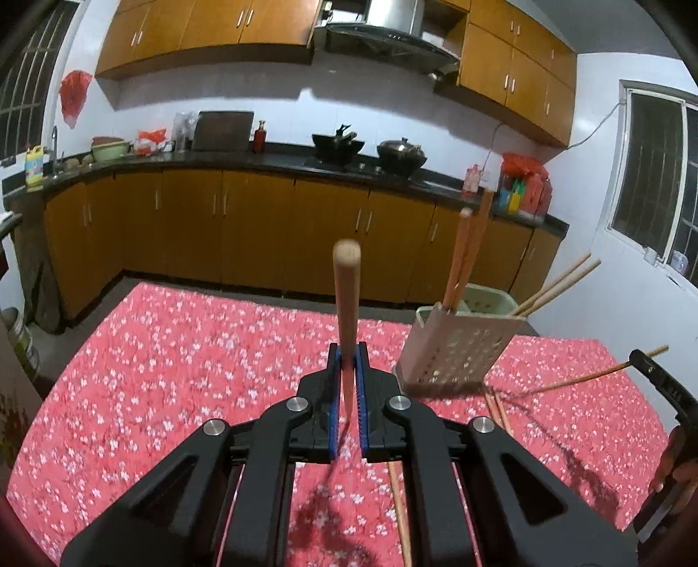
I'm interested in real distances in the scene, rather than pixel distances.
distance from point (x=384, y=332) to point (x=210, y=224): 1227 mm
extra depth of point (x=210, y=224) over point (x=246, y=394): 1007 mm
point (x=384, y=332) camera distance: 438 mm
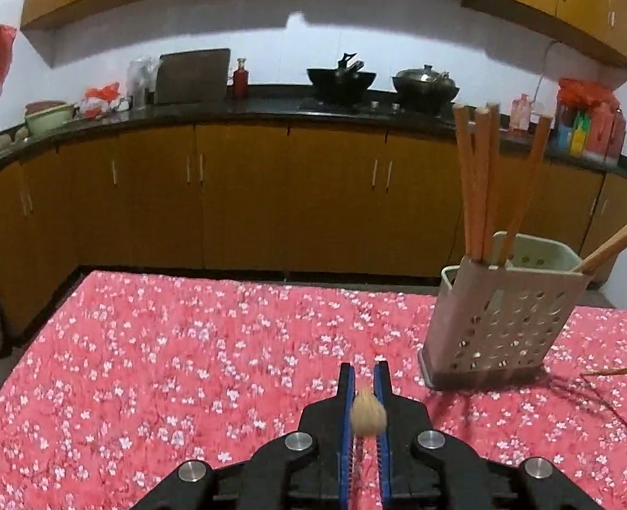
distance from point (x=575, y=135) to point (x=464, y=18): 939 mm
extra depth of point (x=199, y=40) over point (x=539, y=309): 1315 mm
point (x=282, y=394) camera distance: 292 mm
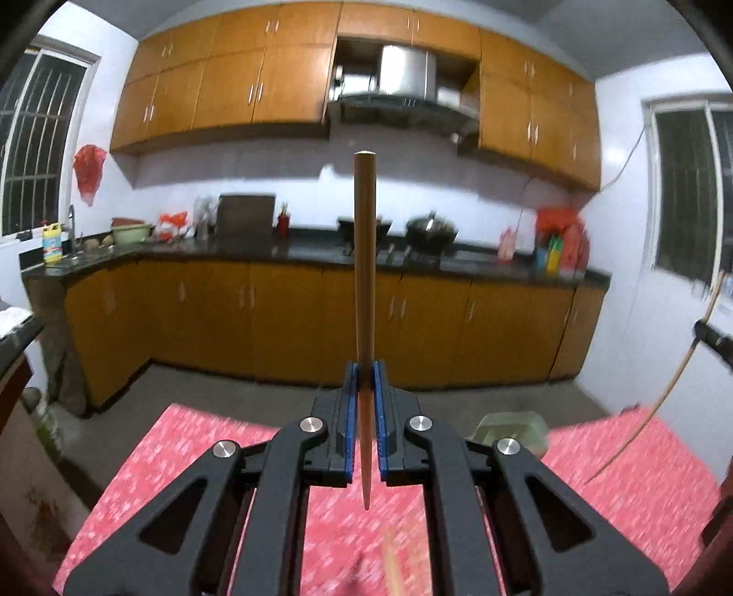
distance from point (x=164, y=165) to point (x=287, y=100): 1169 mm
extra depth of point (x=283, y=230) over point (x=451, y=484): 1694 mm
point (x=164, y=165) camera distance: 1590 mm
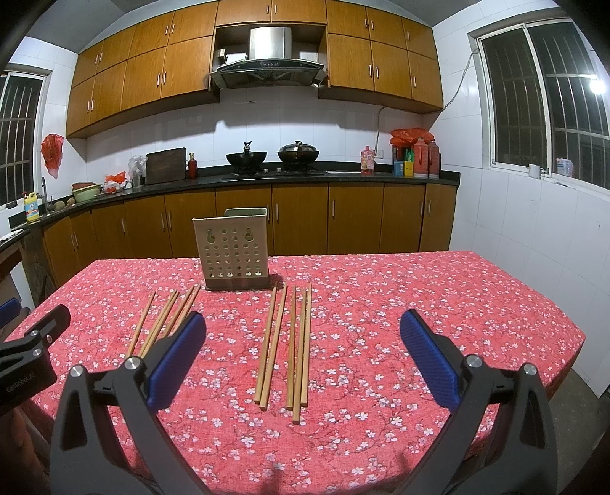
distance from point (x=324, y=171) to point (x=334, y=176): 446 mm
extra depth of point (x=324, y=171) over point (x=337, y=186): 390 mm
point (x=205, y=416) camera distance: 180 mm
